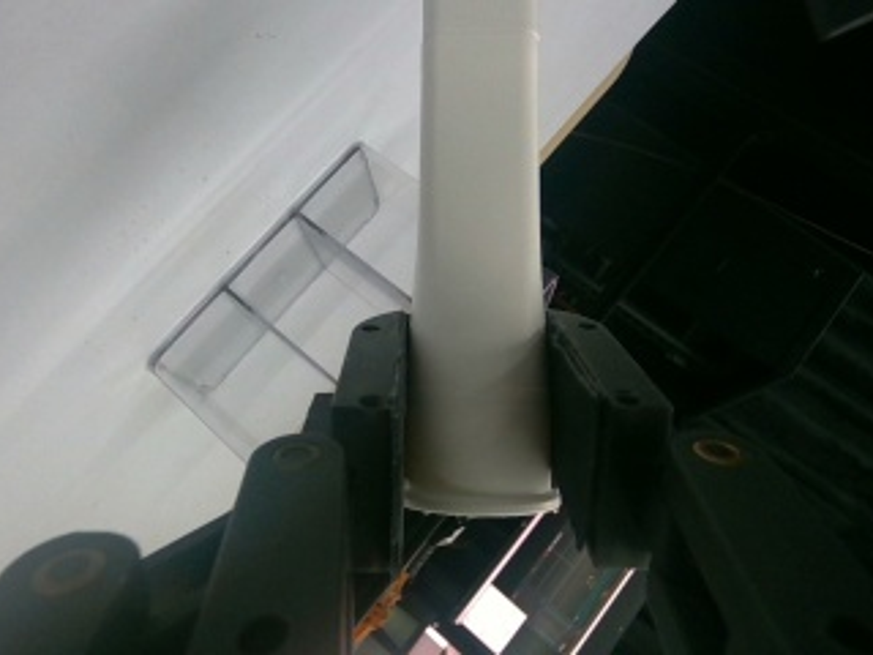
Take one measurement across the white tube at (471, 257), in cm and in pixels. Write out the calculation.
Actual span ≈ 1.7 cm
Endpoints: (418, 257), (538, 257)
Apparent span = 538 − 418 = 120 px
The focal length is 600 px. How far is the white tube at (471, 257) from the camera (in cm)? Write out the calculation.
Depth = focal length × actual span / apparent span = 600 × 1.7 / 120 = 8.5 cm
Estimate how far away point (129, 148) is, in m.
0.159
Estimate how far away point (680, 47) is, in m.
2.096
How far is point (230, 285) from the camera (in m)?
0.234
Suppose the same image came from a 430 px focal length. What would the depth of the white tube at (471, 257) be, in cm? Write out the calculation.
Depth = focal length × actual span / apparent span = 430 × 1.7 / 120 = 6.1 cm
